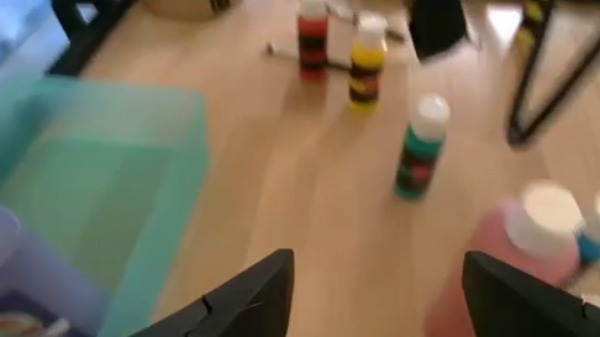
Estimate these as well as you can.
> Would moving the gripper 0.3 m in its pointing direction leave it still before the tray at (89, 194)? Yes or no?
no
> Quick one: lateral offset from the jaws to the tray at (89, 194), in meters? Number only. Use signs: + is right.
-0.241
